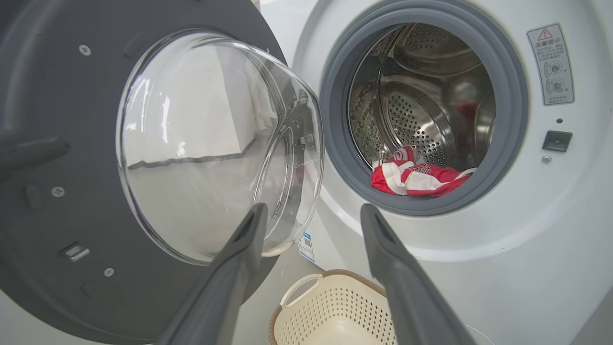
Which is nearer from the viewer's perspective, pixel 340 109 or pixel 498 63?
pixel 498 63

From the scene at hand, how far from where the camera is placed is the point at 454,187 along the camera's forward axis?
37.3 cm

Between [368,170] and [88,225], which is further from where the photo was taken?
[368,170]

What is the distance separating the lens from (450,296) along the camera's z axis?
39.6cm

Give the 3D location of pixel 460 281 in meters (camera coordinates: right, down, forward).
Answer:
(0.251, 0.148, 0.372)

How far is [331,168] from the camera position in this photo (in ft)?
1.69

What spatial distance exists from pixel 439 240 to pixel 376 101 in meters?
0.51

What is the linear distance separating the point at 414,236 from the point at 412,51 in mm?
508

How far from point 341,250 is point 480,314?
29.2cm

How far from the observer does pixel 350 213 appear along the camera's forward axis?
0.53 metres

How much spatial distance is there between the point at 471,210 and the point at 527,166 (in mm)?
92

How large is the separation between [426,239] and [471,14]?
32.6 cm

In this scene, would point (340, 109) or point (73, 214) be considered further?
point (340, 109)

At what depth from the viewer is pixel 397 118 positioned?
2.433 ft

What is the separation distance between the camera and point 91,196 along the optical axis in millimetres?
158

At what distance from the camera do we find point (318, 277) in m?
0.52

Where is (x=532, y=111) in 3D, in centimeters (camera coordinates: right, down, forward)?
(25.1, -8.7, 24.8)

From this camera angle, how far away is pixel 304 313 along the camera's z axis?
51.7 cm

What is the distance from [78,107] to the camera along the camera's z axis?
6.08 inches

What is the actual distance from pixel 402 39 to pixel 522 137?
0.50 meters

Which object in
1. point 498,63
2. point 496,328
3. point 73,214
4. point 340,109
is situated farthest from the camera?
point 340,109

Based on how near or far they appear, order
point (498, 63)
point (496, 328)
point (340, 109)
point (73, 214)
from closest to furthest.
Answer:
point (73, 214), point (498, 63), point (496, 328), point (340, 109)

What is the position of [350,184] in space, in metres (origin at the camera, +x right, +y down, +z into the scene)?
(0.095, -0.012, 0.495)
